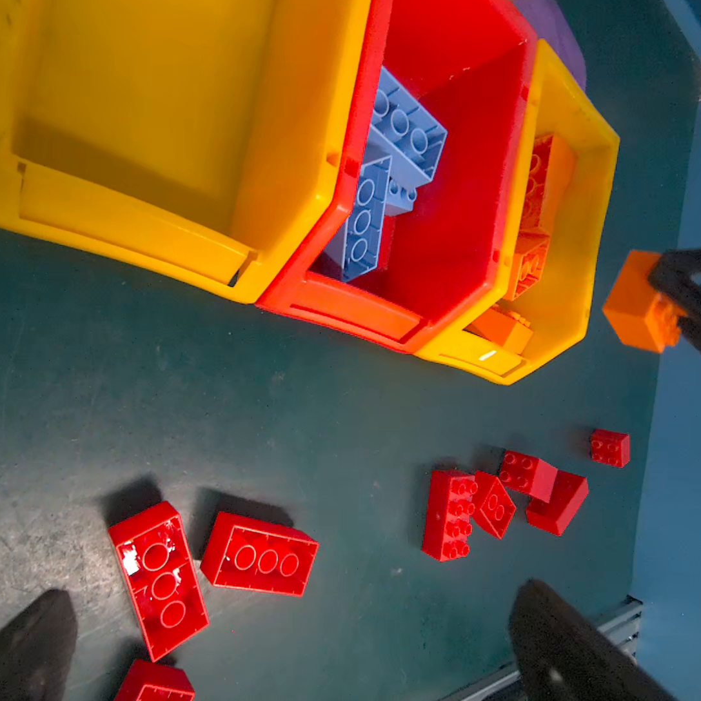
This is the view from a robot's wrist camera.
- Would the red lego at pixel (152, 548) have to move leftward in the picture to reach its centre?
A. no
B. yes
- A
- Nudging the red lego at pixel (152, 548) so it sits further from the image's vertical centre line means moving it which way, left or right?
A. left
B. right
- A
